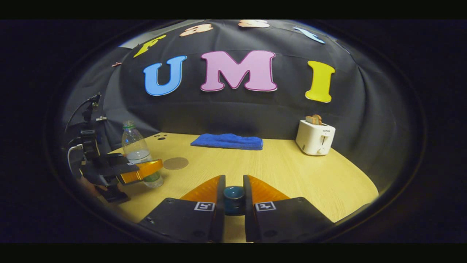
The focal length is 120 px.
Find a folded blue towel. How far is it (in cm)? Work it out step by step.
Pixel: (227, 141)
Endpoints: (196, 138), (263, 143)
Size in the image = √((263 - 196)² + (143 - 138)²) = 67 px
Real size ≈ 36.3 cm
Depth = focal length · real size / size in the image = 120 · 36.3 / 67 = 65.0 cm
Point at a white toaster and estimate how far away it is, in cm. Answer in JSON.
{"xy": [315, 137], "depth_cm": 41.5}
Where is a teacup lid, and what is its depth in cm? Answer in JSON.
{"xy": [234, 193], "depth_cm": 10.1}
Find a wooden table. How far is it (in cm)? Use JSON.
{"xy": [292, 175], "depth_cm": 33.1}
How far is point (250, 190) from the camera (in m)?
0.10
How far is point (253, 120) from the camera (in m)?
0.62
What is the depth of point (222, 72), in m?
0.53
